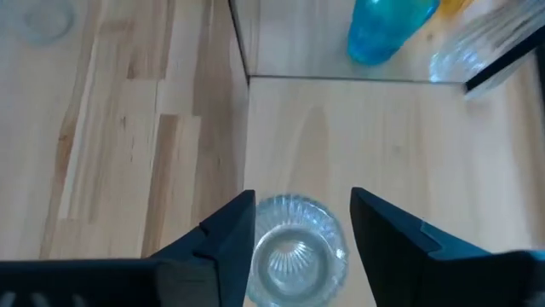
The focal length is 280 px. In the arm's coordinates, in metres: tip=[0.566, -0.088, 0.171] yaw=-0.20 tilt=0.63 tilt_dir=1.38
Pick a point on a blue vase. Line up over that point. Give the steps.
Blue vase: at (387, 20)
Spot straight below the gripper: (290, 218)
Error right in the picture ≈ 0.082 m
Error up in the picture ≈ 0.161 m
Picture right, in the arm's axes = (cos(yaw), sin(yaw)) = (cos(-0.20), sin(-0.20)) = (0.980, -0.199)
Picture up, in the arm's axes = (-sin(yaw), cos(yaw)) = (0.199, 0.980)
Move = error right · picture right + error up · picture up = 0.082 · (0.980, -0.199) + 0.161 · (0.199, 0.980) = (0.112, 0.141) m
New position = tip + move = (0.566, -0.088) + (0.112, 0.141) = (0.678, 0.053) m
Distance to move = √(0.112² + 0.141²) = 0.180 m
Already lined up (within 0.02 m)? 0.180 ≥ 0.02, so no
